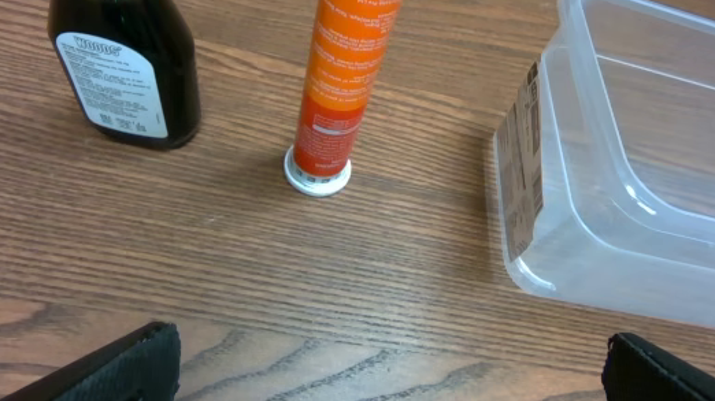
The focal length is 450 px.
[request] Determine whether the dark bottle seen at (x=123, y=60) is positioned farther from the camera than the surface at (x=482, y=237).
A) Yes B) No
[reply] B
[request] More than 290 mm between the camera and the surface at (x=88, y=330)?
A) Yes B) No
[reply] B
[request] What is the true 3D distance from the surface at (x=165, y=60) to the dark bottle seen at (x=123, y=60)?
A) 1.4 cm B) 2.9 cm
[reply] A
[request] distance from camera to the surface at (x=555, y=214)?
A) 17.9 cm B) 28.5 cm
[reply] A
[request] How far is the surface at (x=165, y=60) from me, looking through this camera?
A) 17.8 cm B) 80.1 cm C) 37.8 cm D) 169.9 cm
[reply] A
